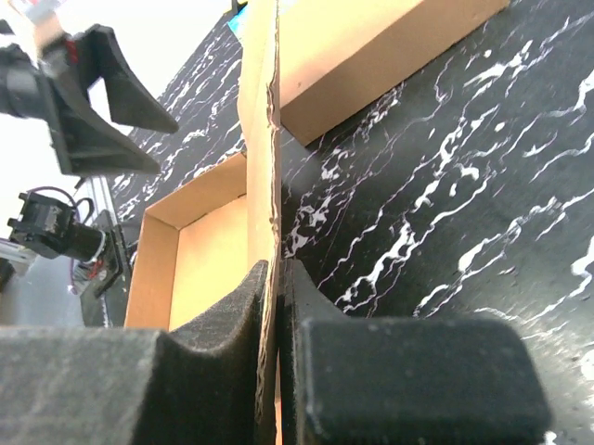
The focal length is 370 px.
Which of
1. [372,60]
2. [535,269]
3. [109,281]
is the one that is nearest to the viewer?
[535,269]

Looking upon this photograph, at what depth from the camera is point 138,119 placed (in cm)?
41.4

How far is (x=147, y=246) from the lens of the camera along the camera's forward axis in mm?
480

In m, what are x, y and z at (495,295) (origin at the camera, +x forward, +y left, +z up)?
(0.264, -0.144, -0.051)

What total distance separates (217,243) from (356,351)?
1.478ft

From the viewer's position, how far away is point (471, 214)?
0.299 metres

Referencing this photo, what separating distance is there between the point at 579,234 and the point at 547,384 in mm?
279

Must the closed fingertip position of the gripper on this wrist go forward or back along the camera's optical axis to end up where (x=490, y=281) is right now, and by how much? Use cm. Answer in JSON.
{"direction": "forward", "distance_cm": 12.1}

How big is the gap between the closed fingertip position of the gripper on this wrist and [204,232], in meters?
0.368

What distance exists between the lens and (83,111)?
30.6cm

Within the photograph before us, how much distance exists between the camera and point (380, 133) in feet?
1.281

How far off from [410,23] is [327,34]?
9.8 cm

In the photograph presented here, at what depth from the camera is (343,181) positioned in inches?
15.53

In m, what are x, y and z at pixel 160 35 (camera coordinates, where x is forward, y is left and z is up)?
(0.781, 0.297, 0.411)

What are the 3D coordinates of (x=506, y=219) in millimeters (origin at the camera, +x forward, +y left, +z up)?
(281, -162, 5)

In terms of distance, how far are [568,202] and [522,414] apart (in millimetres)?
294

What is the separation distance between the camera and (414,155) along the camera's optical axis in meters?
0.355

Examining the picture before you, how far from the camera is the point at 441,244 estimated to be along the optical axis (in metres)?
0.303

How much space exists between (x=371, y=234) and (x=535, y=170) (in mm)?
142

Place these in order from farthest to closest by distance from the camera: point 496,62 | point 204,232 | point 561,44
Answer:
1. point 204,232
2. point 496,62
3. point 561,44

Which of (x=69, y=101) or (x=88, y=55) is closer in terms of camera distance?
(x=69, y=101)

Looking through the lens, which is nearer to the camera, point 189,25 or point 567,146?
point 567,146

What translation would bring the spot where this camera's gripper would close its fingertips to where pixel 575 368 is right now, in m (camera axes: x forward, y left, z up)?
(0.072, -0.179, -0.071)

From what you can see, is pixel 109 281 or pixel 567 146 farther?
pixel 109 281

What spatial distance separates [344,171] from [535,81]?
0.621 ft

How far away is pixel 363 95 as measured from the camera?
40.8 centimetres

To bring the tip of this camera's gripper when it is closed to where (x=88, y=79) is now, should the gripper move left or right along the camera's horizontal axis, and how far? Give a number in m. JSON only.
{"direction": "left", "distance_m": 0.196}
